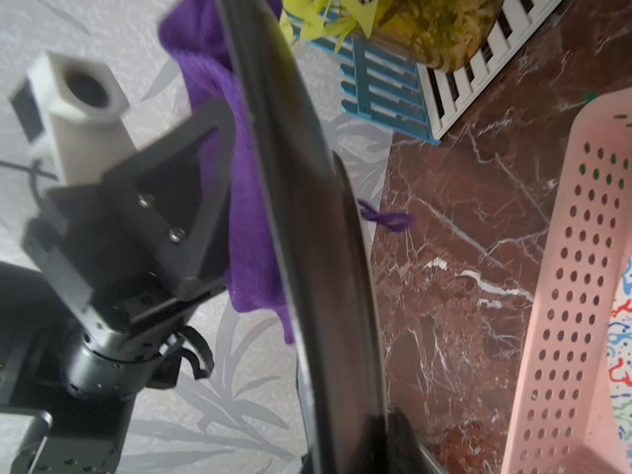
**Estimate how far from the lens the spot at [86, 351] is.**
About 203 millimetres.

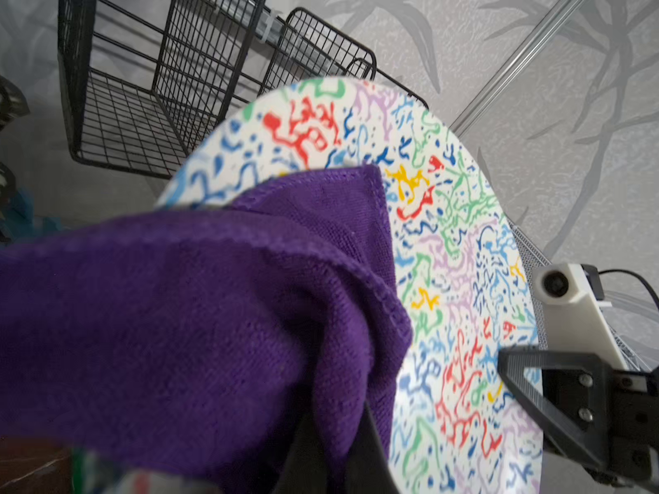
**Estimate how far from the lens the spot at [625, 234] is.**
About 536 millimetres.

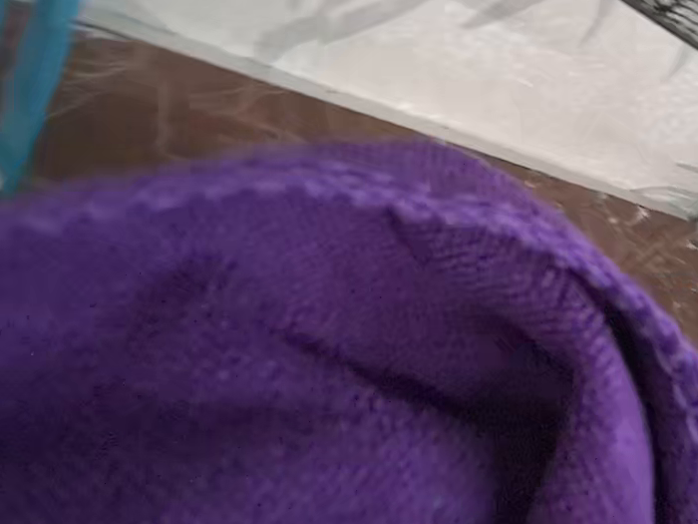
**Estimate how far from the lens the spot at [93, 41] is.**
About 498 millimetres.

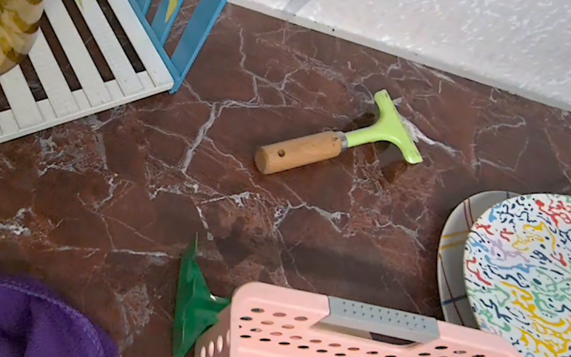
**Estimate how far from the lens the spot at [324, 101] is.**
About 537 millimetres.

